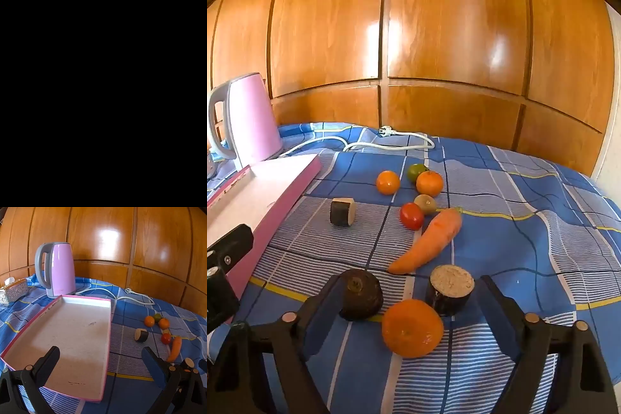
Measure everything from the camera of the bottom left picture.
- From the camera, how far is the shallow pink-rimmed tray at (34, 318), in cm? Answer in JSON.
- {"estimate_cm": 20.3}
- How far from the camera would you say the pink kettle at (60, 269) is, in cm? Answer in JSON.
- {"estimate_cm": 33.5}
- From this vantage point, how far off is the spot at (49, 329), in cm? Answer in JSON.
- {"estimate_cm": 21.4}
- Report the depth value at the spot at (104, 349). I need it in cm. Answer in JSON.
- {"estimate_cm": 18.5}
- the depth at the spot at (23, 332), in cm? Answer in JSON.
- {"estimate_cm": 16.1}
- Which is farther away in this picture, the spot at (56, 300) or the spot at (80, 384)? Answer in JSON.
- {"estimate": "spot at (56, 300)"}
